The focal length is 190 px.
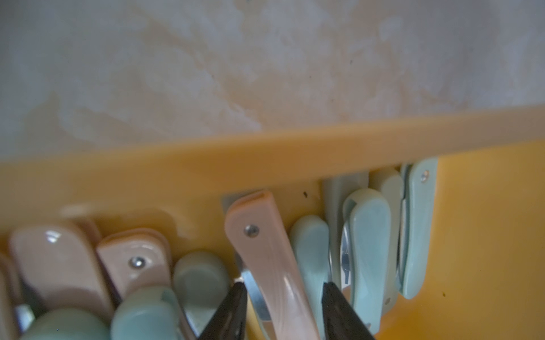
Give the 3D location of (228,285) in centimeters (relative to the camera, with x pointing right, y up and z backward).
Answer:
(-2.3, -4.8, -8.9)

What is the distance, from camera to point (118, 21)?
61 mm

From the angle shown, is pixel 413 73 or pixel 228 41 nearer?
pixel 228 41

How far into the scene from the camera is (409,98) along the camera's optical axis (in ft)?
0.325

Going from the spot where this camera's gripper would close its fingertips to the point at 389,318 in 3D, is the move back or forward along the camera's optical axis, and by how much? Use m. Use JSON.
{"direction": "forward", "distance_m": 0.050}

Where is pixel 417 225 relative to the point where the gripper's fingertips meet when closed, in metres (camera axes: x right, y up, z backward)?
(0.083, 0.024, -0.017)

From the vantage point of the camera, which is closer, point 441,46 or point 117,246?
point 117,246

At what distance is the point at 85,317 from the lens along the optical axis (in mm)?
70

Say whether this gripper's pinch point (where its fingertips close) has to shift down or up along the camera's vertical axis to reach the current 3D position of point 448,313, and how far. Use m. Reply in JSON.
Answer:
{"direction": "down", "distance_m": 0.030}

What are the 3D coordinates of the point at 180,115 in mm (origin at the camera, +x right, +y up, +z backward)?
(-37, 22, -73)

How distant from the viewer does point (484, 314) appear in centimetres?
10.3

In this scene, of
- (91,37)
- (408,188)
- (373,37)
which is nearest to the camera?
(91,37)

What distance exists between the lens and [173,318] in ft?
0.252

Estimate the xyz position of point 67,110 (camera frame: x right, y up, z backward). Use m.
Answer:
(-0.070, 0.021, -0.063)

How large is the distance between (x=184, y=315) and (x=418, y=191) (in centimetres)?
13.3

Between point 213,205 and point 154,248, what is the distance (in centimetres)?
2.7

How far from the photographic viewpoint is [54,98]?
62mm

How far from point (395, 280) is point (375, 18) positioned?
14.1 centimetres

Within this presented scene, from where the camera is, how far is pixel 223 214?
0.282ft

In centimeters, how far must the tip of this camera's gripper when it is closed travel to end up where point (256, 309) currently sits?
1.4

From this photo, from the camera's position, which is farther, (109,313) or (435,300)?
(435,300)

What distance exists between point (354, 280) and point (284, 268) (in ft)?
0.145

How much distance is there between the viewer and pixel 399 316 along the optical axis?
0.144 m

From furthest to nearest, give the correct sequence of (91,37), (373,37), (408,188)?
1. (408,188)
2. (373,37)
3. (91,37)

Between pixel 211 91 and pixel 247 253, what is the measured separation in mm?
63

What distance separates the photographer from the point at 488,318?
0.102 m

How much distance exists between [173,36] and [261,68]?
0.104 ft
